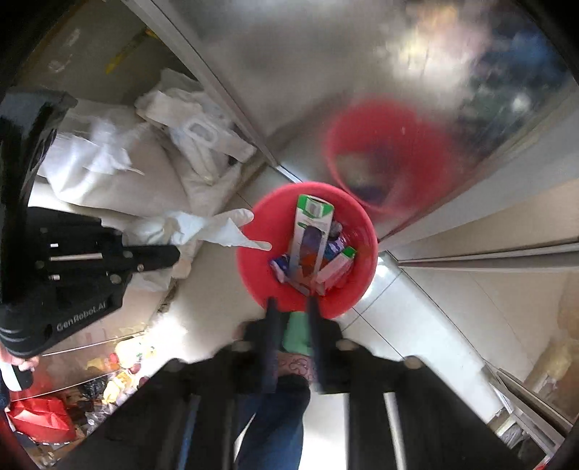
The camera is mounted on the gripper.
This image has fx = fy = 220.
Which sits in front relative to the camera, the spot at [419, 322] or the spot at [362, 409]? The spot at [362, 409].
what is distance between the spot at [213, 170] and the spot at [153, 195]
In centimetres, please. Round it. Roughly 13 cm.
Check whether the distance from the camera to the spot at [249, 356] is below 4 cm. No.
